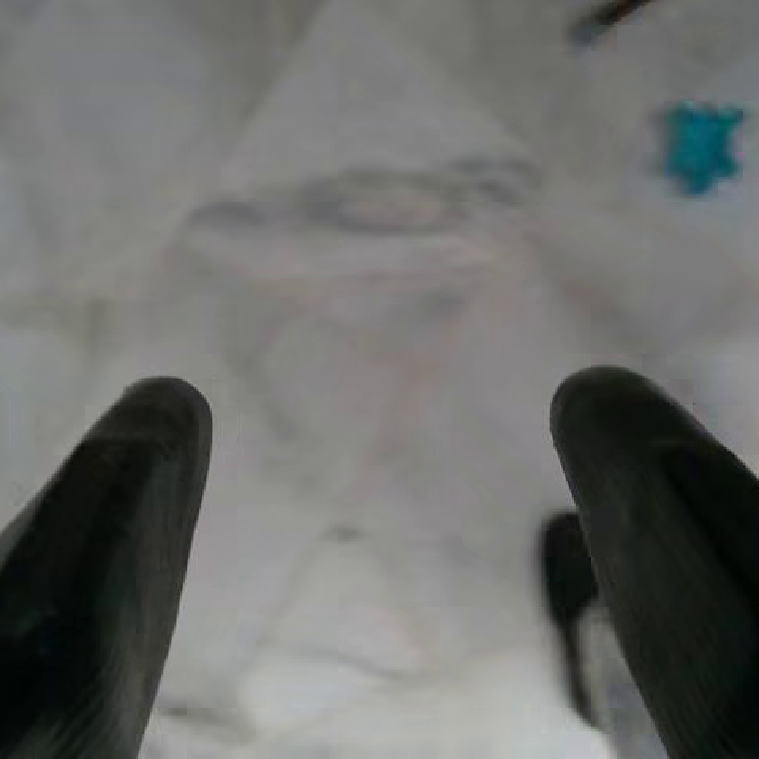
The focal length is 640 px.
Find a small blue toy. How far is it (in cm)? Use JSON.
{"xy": [702, 130], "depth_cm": 61.8}
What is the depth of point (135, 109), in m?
0.76
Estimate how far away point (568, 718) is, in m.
0.58
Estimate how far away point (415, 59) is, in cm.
72.3
